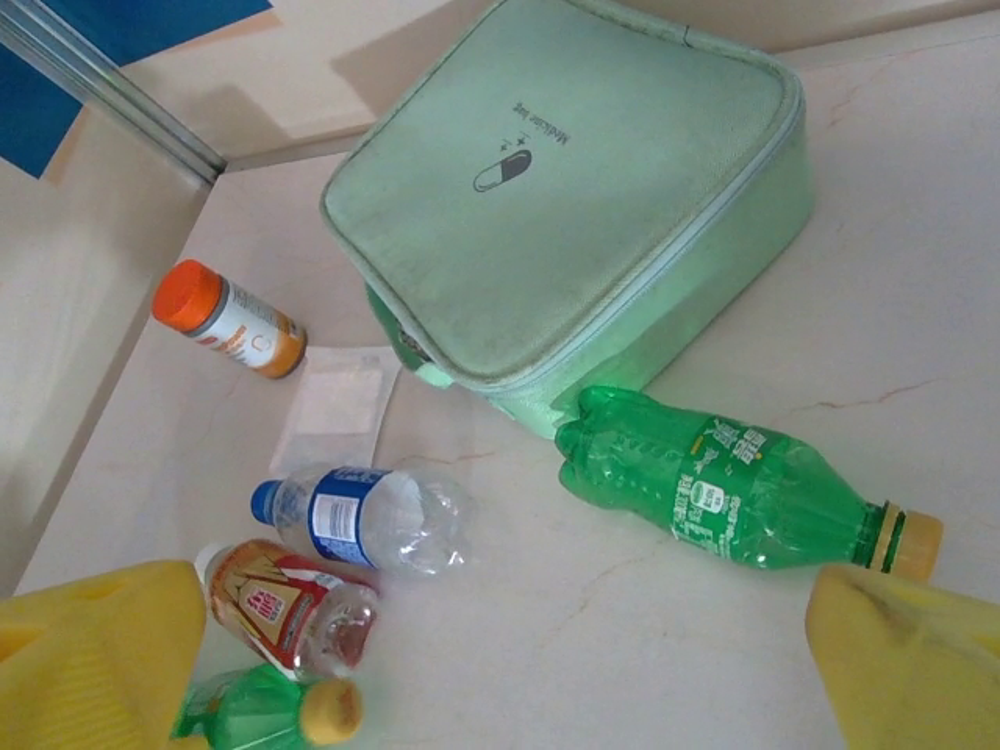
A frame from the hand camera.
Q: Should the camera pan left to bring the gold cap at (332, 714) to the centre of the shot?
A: Yes.
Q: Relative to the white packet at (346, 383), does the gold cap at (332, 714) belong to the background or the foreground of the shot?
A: The foreground.
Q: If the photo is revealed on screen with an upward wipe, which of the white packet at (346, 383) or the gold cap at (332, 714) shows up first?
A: The gold cap.
